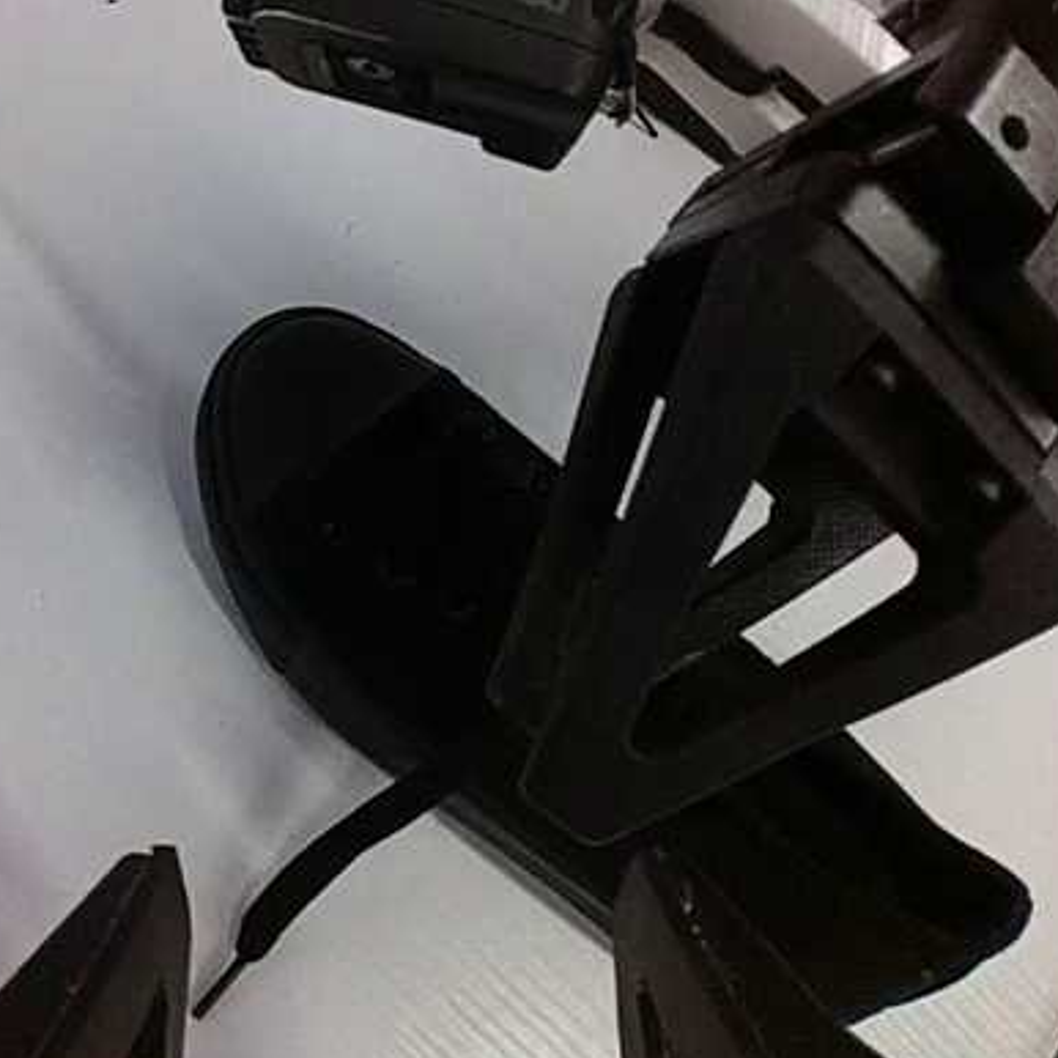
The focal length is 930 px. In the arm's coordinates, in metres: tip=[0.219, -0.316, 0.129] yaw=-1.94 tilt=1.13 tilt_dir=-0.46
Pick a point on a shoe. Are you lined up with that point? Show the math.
Shoe: pixel (374, 502)
Where the gripper would land if lowered vertically: (318, 976)
Error right in the picture ≈ 0.004 m
Error up in the picture ≈ 0.106 m
Picture right, in the arm's axes = (cos(yaw), sin(yaw)) = (cos(-1.94), sin(-1.94)) = (-0.361, -0.933)
Picture up, in the arm's axes = (-sin(yaw), cos(yaw)) = (0.933, -0.361)
Move = error right × picture right + error up × picture up = 0.004 × (-0.361, -0.933) + 0.106 × (0.933, -0.361) = (0.097, -0.042) m
New position = tip + move = (0.219, -0.316) + (0.097, -0.042) = (0.316, -0.358) m
Distance to move = √(0.097² + (-0.042)²) = 0.106 m
Lined up (within 0.02 m)? 0.106 ≥ 0.02, so no
